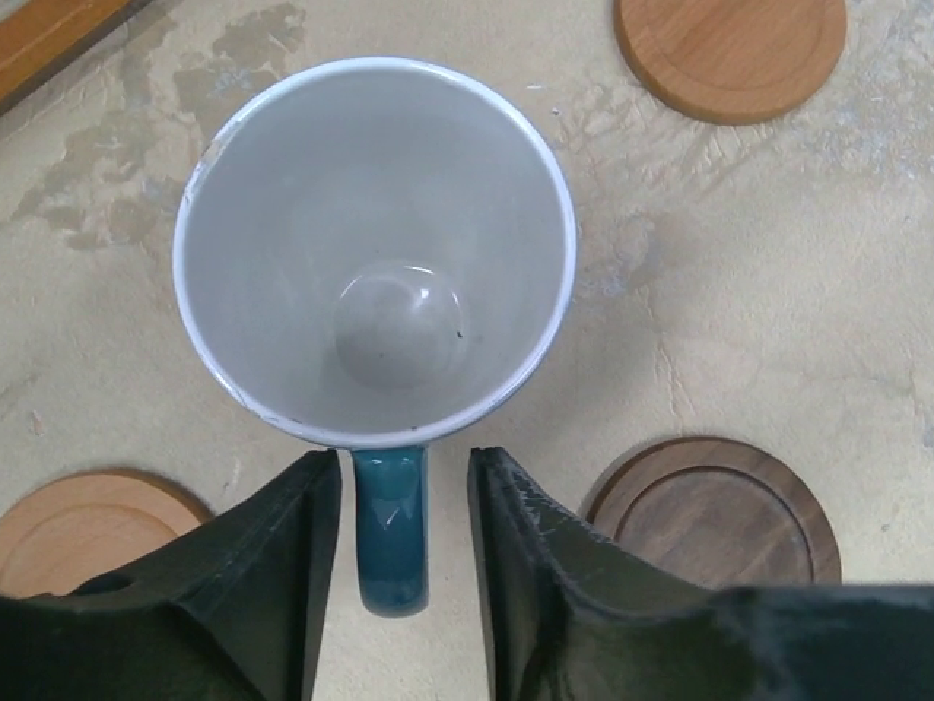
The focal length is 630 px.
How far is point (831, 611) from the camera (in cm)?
3.2
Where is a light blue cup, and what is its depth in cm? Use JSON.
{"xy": [377, 234], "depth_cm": 18.7}
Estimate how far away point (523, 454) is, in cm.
22.2
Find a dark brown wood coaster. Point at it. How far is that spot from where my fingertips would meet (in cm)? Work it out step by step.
Where the fingertips would meet: pixel (406, 463), depth ≈ 14.8 cm
Dark brown wood coaster: pixel (702, 504), depth ≈ 21.5 cm
Ahead = object depth − fingertip depth = 21.5 − 14.8 = 6.7 cm
Right of the fingertips ≈ 9.8 cm
Down from the fingertips ≈ 2.6 cm
Distance = √(ahead² + right² + down²) = √(6.7² + 9.8² + 2.6²) = 12.2 cm
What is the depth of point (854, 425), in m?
0.225
